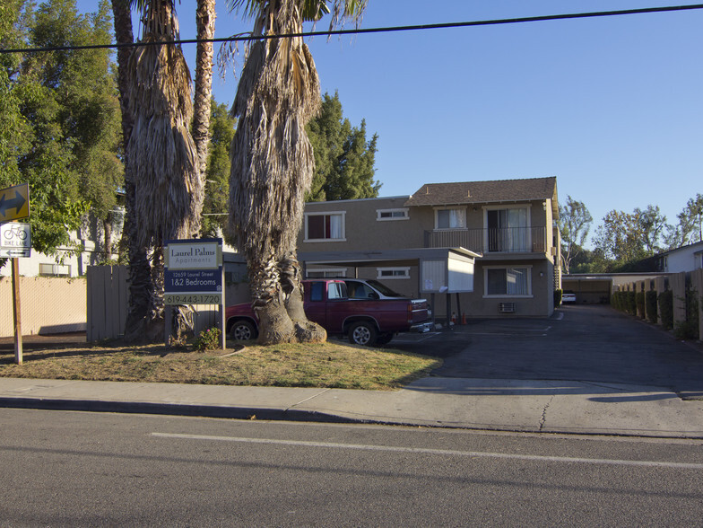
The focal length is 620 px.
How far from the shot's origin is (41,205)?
1764 cm

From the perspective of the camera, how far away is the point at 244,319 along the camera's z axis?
1540 centimetres

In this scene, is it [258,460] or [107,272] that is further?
[107,272]

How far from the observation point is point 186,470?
5689mm

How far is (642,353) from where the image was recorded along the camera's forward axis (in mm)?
13787

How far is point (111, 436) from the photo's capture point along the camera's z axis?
23.3 feet

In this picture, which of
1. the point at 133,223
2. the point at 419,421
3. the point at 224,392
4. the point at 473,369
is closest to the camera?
the point at 419,421

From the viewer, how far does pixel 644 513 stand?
4.48m

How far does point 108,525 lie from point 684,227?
8223 cm

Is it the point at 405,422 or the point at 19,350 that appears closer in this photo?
the point at 405,422

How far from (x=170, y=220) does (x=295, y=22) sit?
16.3ft

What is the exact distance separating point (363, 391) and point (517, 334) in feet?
35.4

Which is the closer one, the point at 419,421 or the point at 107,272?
the point at 419,421

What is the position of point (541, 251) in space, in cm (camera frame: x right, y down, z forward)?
(857, -55, 2776)

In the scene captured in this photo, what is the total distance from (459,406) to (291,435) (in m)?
2.48

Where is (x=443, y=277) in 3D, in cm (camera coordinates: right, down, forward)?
(296, 45, 1983)

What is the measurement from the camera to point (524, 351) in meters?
14.2

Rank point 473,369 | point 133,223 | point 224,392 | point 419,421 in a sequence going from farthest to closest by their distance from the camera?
point 133,223
point 473,369
point 224,392
point 419,421

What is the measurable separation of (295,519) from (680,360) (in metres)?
10.6

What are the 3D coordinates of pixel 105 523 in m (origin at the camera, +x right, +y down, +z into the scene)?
(-1.75, 1.84, 4.42)

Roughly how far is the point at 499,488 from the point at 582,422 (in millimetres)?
2765

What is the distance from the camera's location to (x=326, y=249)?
31.4 m

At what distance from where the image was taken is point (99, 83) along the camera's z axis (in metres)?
25.1
